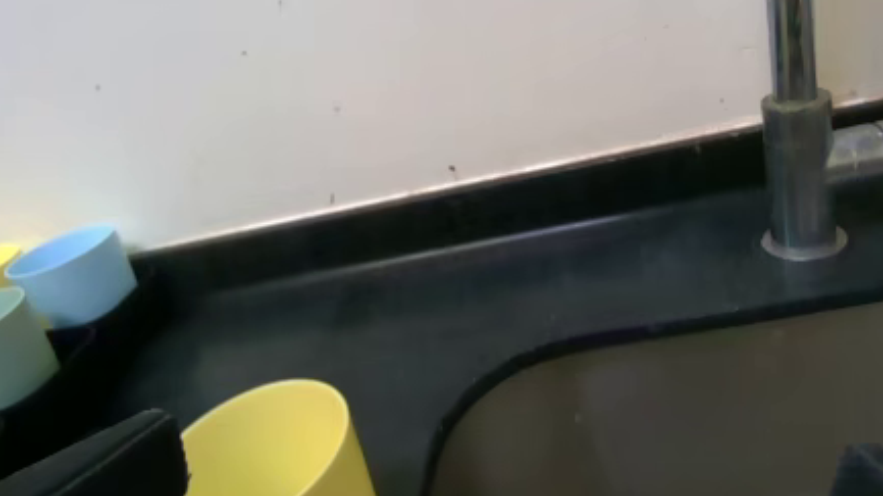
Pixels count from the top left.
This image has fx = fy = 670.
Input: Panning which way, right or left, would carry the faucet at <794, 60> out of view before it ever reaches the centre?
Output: left
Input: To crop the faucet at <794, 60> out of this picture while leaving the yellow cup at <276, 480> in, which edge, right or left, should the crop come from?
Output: right
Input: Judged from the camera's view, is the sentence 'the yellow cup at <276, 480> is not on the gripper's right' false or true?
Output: true
